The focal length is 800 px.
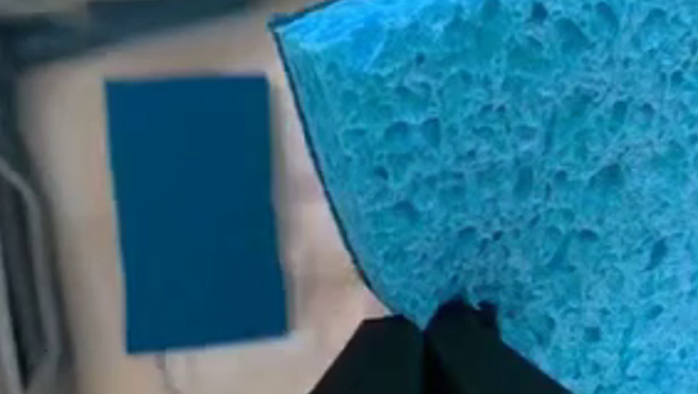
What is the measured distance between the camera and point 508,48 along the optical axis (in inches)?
3.74

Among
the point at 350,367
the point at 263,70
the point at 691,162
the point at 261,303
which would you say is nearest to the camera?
the point at 350,367

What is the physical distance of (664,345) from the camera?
0.114 meters

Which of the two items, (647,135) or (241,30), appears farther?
(241,30)

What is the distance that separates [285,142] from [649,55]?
0.719ft

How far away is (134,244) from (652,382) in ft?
0.729

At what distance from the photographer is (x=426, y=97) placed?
9.5cm

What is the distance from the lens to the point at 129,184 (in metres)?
0.301

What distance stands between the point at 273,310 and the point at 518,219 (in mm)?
208

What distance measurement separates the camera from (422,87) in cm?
9.4

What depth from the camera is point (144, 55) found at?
0.334 m

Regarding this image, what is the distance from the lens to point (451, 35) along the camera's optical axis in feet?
0.306

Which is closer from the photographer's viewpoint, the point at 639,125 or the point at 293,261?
the point at 639,125

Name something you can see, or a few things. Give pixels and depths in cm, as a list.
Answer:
- blue sponge (597,206): 10.5 cm

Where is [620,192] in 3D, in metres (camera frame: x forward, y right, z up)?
(0.105, 0.035, 0.001)

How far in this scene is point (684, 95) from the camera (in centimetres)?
10.3

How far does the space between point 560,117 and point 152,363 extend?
265mm

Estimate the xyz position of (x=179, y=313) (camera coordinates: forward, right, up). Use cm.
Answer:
(29.8, -6.3, -4.3)
